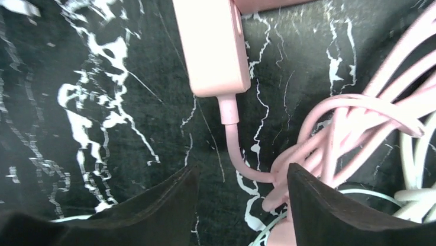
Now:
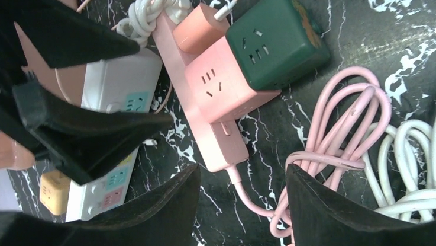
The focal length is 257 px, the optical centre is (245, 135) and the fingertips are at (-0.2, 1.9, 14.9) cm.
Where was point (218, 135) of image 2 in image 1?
[234, 27]
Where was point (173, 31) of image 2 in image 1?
out of view
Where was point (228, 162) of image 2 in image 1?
[240, 87]
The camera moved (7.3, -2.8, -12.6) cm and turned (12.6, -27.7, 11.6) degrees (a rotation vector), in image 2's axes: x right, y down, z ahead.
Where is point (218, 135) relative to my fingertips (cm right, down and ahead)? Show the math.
Same point in image 1: (234, 27)
Lens distortion: small
Corrected for the turn = (234, 27) rotated by (-12.6, 27.7, -11.6) degrees = (345, 75)
Parallax in x = 345 - 218 = 127 px
Pixels from centre = 345 - 245 = 100 px
Depth = (focal length * move right - pixels from centre * move ahead) / parallax = (257 * 7.3 - 100 * (-12.6)) / 127 = (1876.1 - (-1260)) / 127 = 3136.1 / 127 = 24.7 cm
Right of the camera = (x - centre x) * depth / focal length = (218 - 245) * 24.7 / 257 = -2.6 cm
Down from the camera = (y - centre y) * depth / focal length = (135 - 135) * 24.7 / 257 = 0.0 cm
From the fingertips = (right, down, depth) - fingertips = (-2.6, 0.0, 24.7) - (-0.2, 1.9, 14.9) = (-2.4, -1.9, 9.8) cm
Between the fingers? no
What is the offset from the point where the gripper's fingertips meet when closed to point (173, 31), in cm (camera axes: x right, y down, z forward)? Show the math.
Same point in image 1: out of view, so can't triangulate
Depth by eye ≈ 25.6 cm
Right of the camera = (x - centre x) * depth / focal length = (173 - 245) * 25.6 / 257 = -7.2 cm
Down from the camera = (y - centre y) * depth / focal length = (31 - 135) * 25.6 / 257 = -10.4 cm
From the fingertips = (right, down, depth) - fingertips = (-7.2, -10.4, 25.6) - (-0.2, 1.9, 14.9) = (-7.0, -12.3, 10.7) cm
Between the fingers? no
